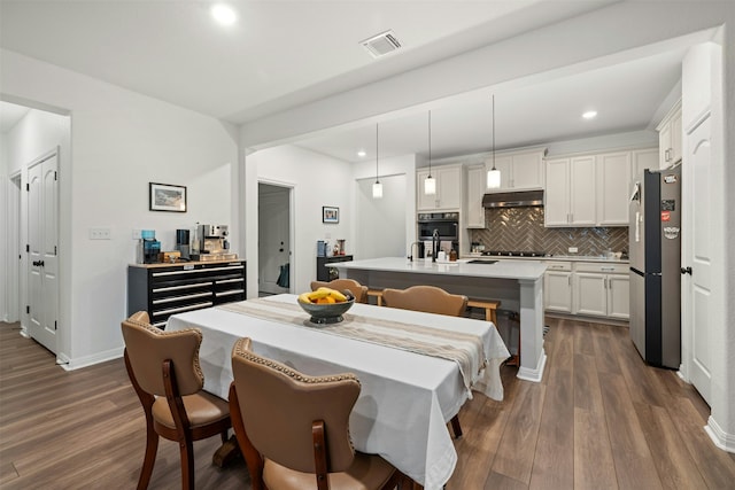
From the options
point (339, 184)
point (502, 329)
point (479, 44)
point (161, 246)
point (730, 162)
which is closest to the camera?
point (730, 162)

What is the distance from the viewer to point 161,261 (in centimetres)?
342

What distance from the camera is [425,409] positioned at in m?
0.97

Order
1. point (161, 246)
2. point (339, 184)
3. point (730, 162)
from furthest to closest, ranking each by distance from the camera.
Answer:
point (339, 184) → point (161, 246) → point (730, 162)

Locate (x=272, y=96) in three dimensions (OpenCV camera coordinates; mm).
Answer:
(-1005, -1571, 3574)

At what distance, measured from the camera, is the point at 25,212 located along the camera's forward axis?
13.6ft

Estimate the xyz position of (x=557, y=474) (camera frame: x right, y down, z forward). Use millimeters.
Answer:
(939, 1135, 1666)

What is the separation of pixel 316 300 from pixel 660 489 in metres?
1.84

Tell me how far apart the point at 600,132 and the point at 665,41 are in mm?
3159

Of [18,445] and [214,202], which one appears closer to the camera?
[18,445]

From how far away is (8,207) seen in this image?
4.52 m

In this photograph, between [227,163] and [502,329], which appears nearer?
[502,329]

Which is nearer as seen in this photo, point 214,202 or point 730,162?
point 730,162

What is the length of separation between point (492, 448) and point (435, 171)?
465cm

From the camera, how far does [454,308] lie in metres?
2.03

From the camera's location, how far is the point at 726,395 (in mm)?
1885

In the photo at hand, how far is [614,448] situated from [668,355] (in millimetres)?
1678

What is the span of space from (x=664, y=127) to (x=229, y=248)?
5060 millimetres

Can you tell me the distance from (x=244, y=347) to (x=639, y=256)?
12.0 feet

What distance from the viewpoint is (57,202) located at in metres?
3.26

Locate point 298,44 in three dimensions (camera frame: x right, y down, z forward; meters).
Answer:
(-0.53, -1.55, 2.59)

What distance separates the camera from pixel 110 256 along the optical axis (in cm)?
329

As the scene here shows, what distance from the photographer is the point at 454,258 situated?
3988 millimetres
